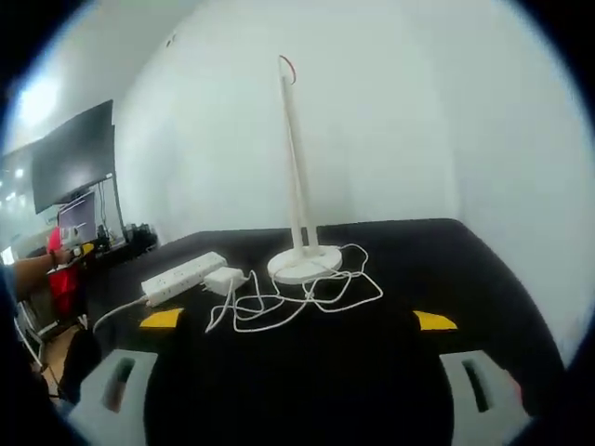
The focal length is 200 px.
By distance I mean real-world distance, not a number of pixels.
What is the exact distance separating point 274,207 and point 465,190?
0.681 metres

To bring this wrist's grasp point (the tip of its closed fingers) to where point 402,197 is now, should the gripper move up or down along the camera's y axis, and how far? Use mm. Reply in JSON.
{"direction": "up", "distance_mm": 139}

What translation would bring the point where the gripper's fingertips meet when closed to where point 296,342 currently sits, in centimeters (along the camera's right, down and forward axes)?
(-1.5, 7.5, 6.1)

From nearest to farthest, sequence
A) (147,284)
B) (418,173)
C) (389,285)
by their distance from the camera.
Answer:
(389,285), (147,284), (418,173)

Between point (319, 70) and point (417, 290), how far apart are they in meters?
0.701

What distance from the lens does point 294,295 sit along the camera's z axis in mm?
284

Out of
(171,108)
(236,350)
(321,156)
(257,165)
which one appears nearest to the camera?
(236,350)

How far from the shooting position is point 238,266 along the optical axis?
43.4cm

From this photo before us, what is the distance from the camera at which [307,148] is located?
63.1cm

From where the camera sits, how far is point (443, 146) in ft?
1.441

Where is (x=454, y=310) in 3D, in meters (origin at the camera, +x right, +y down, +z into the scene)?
(0.189, 0.106, 0.166)

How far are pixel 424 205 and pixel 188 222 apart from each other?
1173mm

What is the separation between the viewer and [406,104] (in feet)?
1.478

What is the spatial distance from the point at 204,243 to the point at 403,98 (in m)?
0.869

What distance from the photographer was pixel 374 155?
548 mm

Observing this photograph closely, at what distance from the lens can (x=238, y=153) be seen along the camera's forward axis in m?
0.757

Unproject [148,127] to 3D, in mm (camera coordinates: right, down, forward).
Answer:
(-1188, -761, 1056)

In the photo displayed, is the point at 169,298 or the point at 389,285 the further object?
the point at 169,298

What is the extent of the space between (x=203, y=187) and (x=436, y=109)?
1043mm

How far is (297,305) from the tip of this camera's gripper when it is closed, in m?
0.143

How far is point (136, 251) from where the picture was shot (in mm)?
1125

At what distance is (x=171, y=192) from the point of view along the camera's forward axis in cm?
105.0

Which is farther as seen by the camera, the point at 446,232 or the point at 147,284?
the point at 446,232

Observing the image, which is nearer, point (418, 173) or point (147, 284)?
point (147, 284)

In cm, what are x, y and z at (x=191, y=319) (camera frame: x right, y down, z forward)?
(-17.0, 14.9, 24.8)

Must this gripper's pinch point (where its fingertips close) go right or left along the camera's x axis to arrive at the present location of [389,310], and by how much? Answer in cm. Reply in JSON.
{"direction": "right", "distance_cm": 9.9}

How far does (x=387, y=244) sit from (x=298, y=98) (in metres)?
0.559
